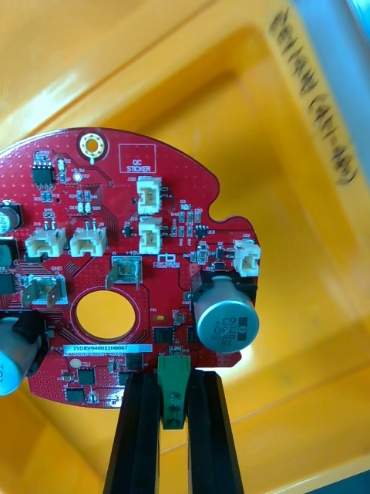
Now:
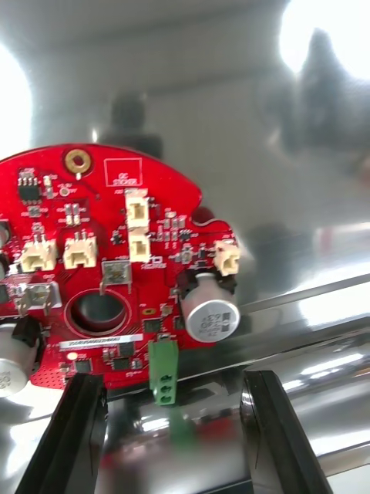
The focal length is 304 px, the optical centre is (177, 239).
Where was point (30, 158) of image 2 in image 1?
moved
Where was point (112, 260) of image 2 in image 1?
moved
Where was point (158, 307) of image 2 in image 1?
moved
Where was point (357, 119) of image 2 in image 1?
out of view
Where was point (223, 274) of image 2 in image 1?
moved
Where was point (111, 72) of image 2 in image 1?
out of view
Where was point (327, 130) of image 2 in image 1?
out of view
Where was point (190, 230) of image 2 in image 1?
moved
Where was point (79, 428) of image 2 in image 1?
on the gripper
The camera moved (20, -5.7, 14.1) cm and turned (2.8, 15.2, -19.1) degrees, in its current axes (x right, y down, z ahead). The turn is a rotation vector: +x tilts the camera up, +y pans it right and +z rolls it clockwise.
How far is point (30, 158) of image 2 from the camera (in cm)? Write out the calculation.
Same point in image 1: it moved, so can't triangulate
Estimated depth ≈ 7.4 cm
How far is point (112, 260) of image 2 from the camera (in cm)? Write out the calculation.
Same point in image 1: it moved, so can't triangulate
Estimated depth ≈ 9.0 cm
